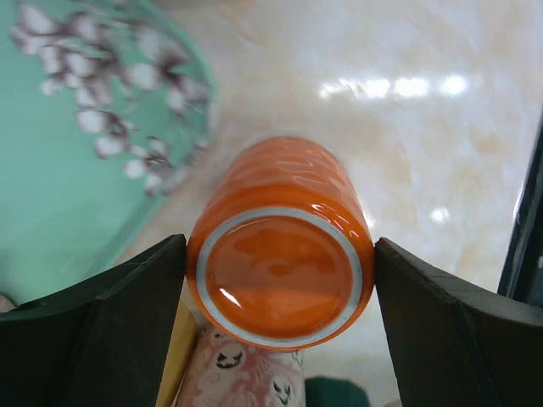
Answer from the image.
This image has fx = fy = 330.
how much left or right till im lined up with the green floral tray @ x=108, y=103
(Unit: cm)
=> left: 9.9 cm
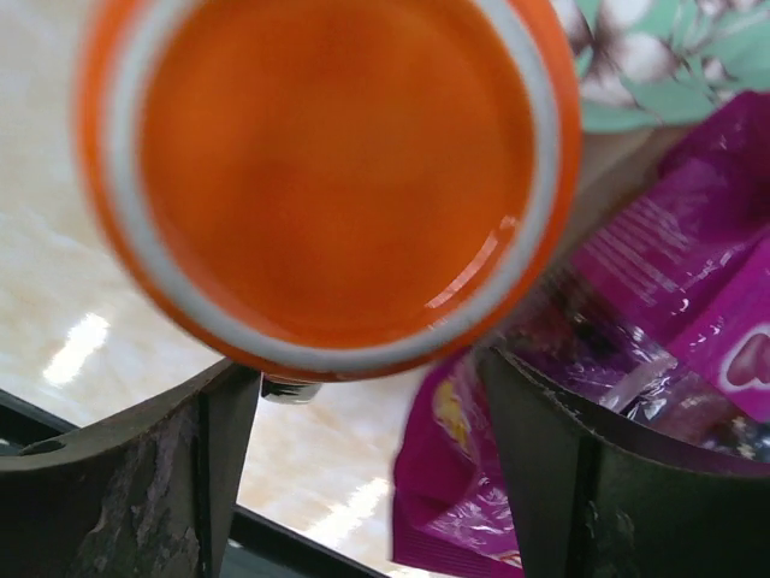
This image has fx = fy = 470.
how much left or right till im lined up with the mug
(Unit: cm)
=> left: 0.6 cm
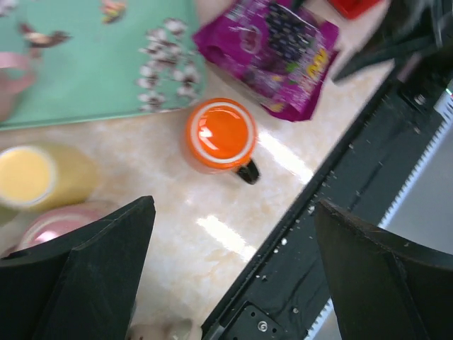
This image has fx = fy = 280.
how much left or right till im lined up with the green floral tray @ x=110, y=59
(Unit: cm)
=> left: 16.3 cm
